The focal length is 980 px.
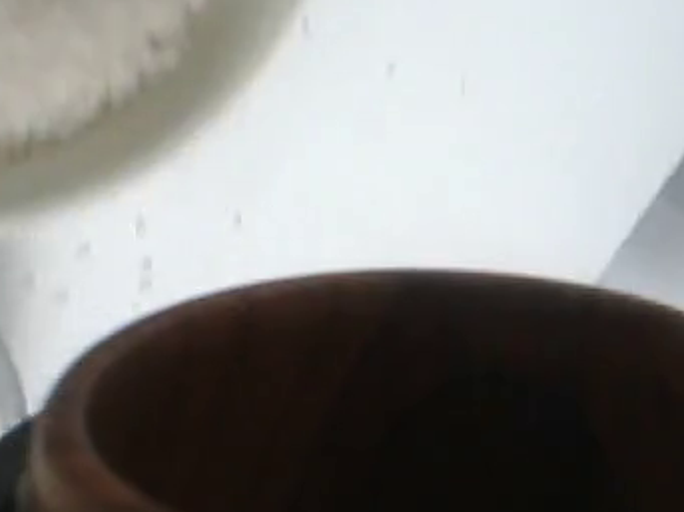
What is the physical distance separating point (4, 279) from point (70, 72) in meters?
0.086

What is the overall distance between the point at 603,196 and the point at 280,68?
0.790ft

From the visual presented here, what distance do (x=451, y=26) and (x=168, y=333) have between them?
0.230m

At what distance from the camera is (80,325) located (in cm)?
27.0

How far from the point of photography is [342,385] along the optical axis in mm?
126

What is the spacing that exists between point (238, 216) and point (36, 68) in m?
0.123

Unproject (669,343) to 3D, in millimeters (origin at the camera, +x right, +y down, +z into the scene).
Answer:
(40, 11, 118)

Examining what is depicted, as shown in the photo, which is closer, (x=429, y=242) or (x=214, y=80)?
(x=214, y=80)

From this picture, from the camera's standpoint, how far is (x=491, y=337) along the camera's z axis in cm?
12.7

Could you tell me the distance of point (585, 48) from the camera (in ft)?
1.266

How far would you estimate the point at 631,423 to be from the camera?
12.1 centimetres

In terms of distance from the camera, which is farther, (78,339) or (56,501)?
(78,339)

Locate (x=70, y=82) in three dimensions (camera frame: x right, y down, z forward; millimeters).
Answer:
(-47, -31, 177)

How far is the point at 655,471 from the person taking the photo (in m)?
0.119

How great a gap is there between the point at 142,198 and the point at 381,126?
9.0 cm

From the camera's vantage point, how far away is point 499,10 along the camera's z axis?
333 mm

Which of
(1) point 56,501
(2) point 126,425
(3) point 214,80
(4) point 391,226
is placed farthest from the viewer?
(4) point 391,226

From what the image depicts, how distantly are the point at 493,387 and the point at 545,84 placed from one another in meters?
0.270

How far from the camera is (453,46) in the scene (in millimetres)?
325

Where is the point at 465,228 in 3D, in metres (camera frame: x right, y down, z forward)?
(0.049, -0.011, 0.388)

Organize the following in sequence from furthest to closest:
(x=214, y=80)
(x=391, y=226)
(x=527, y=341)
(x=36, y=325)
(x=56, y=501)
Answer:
(x=391, y=226) → (x=36, y=325) → (x=214, y=80) → (x=527, y=341) → (x=56, y=501)

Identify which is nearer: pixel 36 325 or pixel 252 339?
pixel 252 339

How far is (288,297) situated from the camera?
0.399 ft
